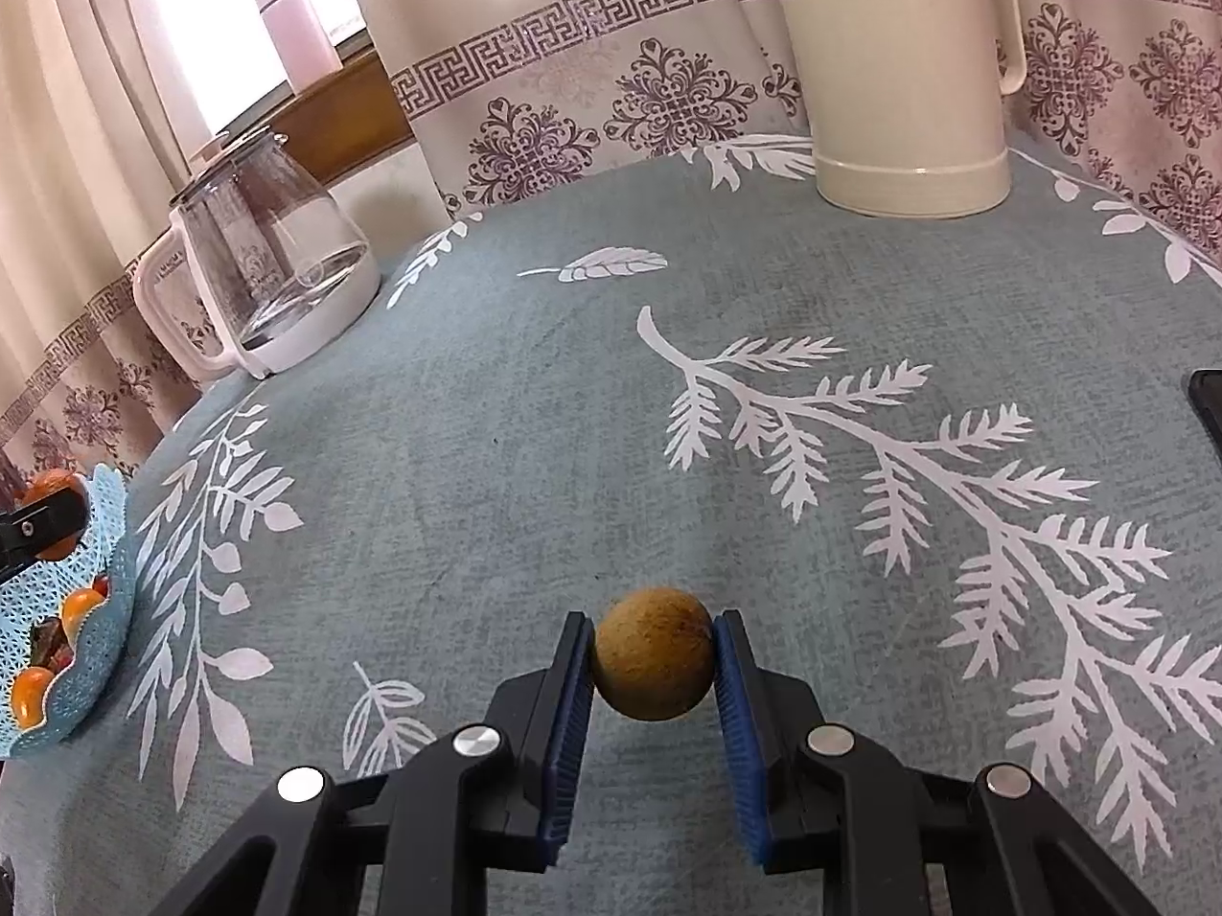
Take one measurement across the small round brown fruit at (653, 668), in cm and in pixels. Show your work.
Real size ≈ 2.7 cm
Endpoints: (646, 588), (658, 721)
Size in the image = √((658 - 646)² + (721 - 588)²) = 134 px
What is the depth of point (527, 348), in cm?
27.8
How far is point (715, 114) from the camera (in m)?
0.47
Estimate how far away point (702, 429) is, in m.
0.20
